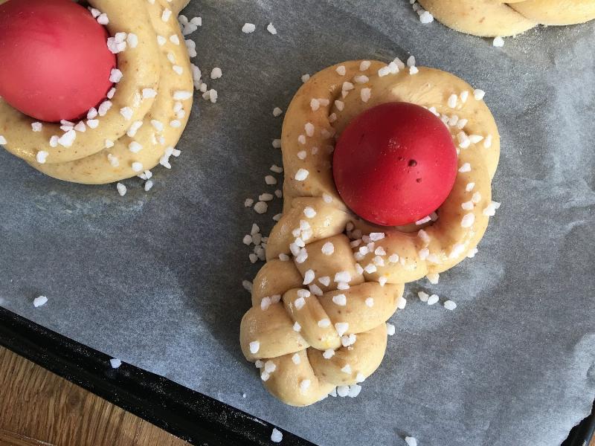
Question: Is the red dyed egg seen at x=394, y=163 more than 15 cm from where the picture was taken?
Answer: Yes.

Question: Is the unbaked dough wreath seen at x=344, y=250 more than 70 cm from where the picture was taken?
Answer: No.

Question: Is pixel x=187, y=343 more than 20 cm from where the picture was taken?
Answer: Yes.

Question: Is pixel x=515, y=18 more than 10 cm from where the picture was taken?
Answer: Yes.

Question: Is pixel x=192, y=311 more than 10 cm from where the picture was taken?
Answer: Yes.

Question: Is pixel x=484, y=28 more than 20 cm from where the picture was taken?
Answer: Yes.

